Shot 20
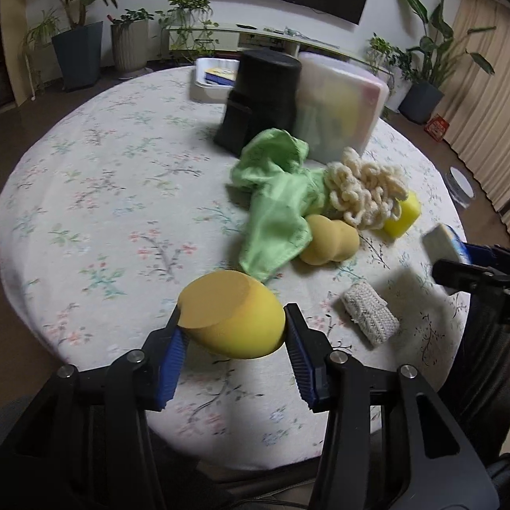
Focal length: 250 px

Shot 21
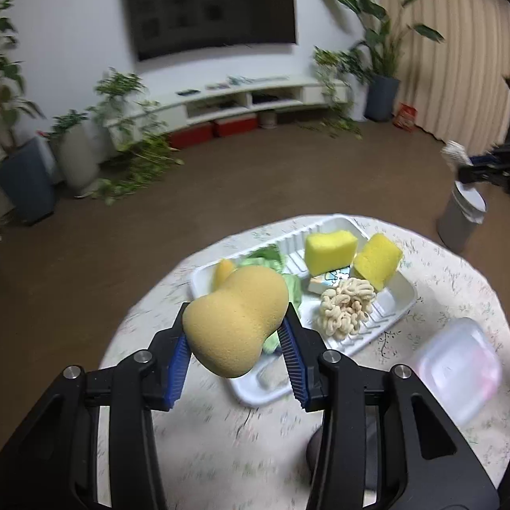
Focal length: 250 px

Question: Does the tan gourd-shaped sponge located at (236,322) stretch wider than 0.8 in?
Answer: Yes

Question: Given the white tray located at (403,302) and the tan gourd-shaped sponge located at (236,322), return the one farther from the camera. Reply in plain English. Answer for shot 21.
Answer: The white tray, I'd say.

